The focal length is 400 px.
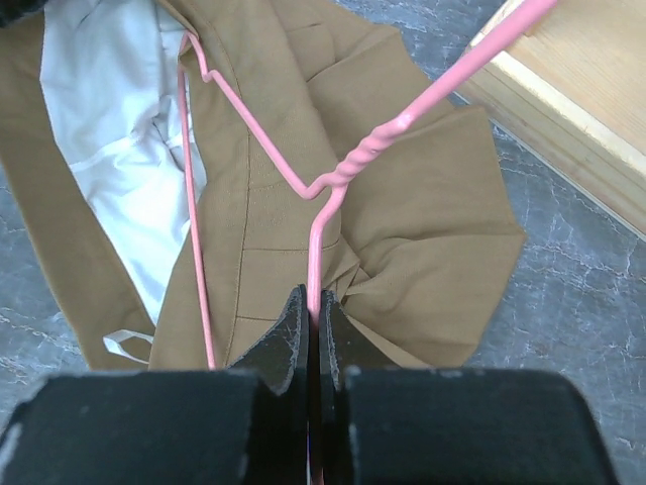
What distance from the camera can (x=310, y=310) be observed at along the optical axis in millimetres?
120

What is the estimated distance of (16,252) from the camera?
28.1 cm

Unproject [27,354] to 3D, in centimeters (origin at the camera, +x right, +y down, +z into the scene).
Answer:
(-20.0, 7.5, 26.6)

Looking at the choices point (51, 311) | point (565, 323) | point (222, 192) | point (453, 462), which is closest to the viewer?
point (453, 462)

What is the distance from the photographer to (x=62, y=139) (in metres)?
0.246

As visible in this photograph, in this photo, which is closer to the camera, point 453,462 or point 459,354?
point 453,462

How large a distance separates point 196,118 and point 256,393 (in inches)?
10.20

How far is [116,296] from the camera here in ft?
0.781

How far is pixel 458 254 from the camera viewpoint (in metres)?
0.290

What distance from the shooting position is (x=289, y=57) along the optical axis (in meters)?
0.244

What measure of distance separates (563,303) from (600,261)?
0.051 m

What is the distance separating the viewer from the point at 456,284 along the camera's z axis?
288 millimetres

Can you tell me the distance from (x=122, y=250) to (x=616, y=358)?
37.1cm

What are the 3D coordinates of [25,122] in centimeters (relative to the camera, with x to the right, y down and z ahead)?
(-19.2, -7.8, 25.4)

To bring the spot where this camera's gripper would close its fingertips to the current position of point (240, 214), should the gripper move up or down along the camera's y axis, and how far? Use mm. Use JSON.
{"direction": "up", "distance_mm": 38}

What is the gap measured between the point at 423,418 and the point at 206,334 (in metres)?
0.195

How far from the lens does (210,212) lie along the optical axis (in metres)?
0.238

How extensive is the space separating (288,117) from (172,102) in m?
0.088

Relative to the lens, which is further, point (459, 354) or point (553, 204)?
point (553, 204)

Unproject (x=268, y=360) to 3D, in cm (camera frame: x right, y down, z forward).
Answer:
(-1.1, 2.5, 8.4)

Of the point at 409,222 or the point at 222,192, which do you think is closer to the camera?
the point at 222,192

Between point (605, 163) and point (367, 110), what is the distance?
0.186 meters

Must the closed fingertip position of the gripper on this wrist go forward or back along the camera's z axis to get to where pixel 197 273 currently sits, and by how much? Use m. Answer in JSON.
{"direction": "forward", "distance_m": 0.073}

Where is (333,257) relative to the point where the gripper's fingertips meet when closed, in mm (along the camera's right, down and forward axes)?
(10, -12, 107)

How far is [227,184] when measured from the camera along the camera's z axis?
0.802ft

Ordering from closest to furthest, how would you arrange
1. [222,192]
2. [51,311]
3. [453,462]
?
[453,462], [222,192], [51,311]

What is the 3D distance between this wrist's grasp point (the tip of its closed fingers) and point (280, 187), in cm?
10.1
